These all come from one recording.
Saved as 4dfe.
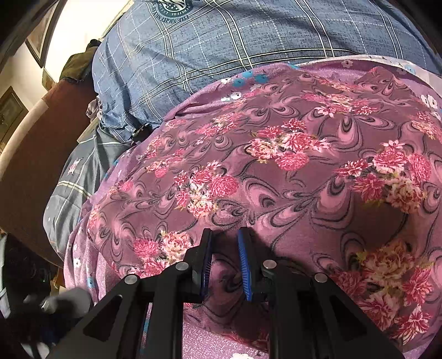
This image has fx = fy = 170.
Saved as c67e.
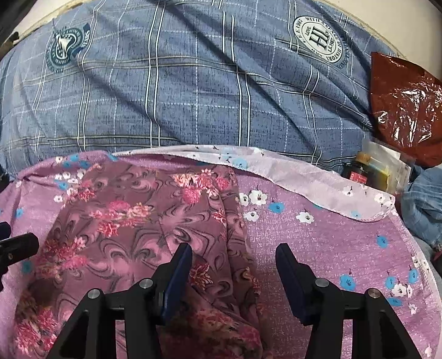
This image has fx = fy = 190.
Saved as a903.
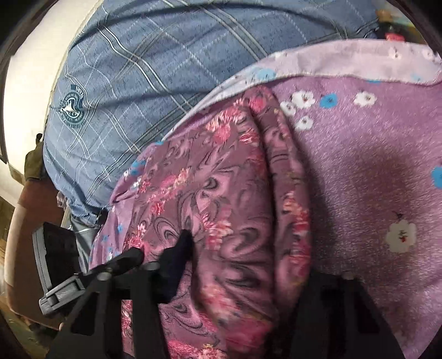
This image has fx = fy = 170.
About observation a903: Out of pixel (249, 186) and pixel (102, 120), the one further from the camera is pixel (102, 120).
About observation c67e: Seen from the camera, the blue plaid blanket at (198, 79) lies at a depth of 11 inches.
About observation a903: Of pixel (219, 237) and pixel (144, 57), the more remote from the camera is pixel (144, 57).
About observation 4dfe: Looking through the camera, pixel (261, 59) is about 9 inches away.
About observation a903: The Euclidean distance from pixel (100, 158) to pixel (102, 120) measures 4 inches.
